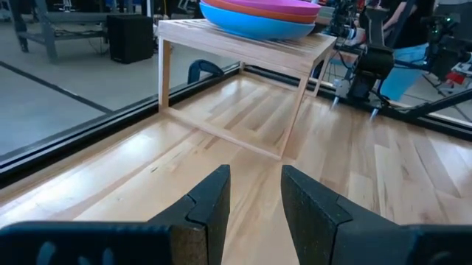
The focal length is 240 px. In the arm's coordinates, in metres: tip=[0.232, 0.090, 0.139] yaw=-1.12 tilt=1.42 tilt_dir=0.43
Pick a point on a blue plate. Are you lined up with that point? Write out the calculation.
Blue plate: pixel (257, 21)
Where the gripper would land, going straight down: below the picture
Offset right in the picture ≈ 0.010 m
Offset up in the picture ≈ 0.275 m
Picture right, in the arm's axes = (cos(yaw), sin(yaw)) = (cos(-1.12), sin(-1.12)) = (0.436, -0.900)
Picture up, in the arm's axes = (-sin(yaw), cos(yaw)) = (0.900, 0.436)
Move = offset right × picture right + offset up × picture up = 0.010 × (0.436, -0.900) + 0.275 × (0.900, 0.436) = (0.252, 0.111) m
Target = tip + move = (0.232, 0.090) + (0.252, 0.111) = (0.484, 0.201) m
Length of the move = √(0.252² + 0.111²) = 0.275 m
Lined up (within 0.02 m)? 0.275 ≥ 0.02, so no
